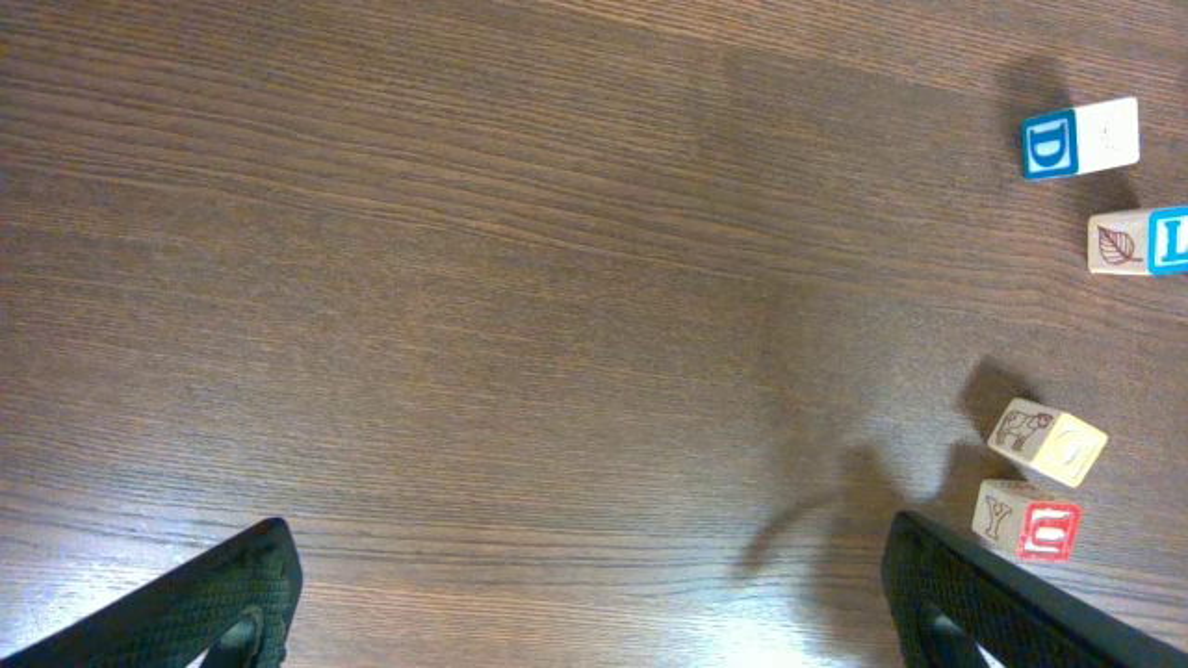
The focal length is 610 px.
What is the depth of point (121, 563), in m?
0.278
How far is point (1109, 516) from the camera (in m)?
0.338
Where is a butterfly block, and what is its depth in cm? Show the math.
Location: (1042, 436)
Endpoints: (1033, 468), (1062, 412)
Size in pixels = sqrt((1062 - 1033)**2 + (468 - 412)**2) = 63 px
Actual size ~ 3.0 cm
Depth = focal length * actual size / size in pixels = 610 * 3.0 / 63 = 29.0 cm
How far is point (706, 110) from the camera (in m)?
0.280
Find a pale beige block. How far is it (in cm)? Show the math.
Location: (1116, 253)
Endpoints: (1120, 212), (1120, 273)
Size in pixels = 273 - 212 = 61 px
Actual size ~ 3.0 cm
Depth = focal length * actual size / size in pixels = 610 * 3.0 / 61 = 30.0 cm
